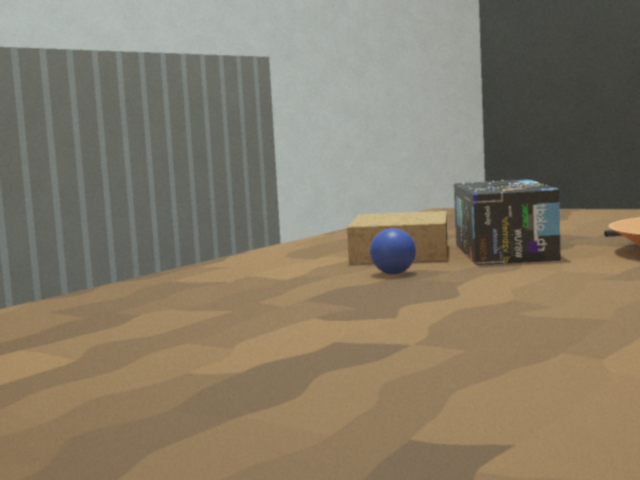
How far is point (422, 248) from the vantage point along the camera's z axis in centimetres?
87.1

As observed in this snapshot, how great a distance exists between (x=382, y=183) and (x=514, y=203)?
10.234ft

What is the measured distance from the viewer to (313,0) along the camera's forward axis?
3.697 m

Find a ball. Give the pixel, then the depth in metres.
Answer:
[393,251], 0.795 metres

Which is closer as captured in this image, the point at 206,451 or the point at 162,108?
the point at 206,451

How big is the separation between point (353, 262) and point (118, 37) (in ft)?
8.612

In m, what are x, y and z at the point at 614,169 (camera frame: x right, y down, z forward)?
(0.445, -0.107, 1.419)

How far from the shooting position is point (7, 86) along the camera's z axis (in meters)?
1.099

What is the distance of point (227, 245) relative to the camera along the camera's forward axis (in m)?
1.436

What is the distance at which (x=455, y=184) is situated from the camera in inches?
37.52

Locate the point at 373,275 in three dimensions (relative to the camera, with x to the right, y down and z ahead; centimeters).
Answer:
(4.7, 3.1, 81.7)

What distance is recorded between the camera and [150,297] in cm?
77.1

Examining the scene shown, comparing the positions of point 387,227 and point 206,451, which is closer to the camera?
point 206,451

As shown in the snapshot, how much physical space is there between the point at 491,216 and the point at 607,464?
1.600 ft

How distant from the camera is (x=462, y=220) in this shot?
0.911 m

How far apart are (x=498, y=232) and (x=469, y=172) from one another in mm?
3407

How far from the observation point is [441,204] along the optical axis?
4.121m
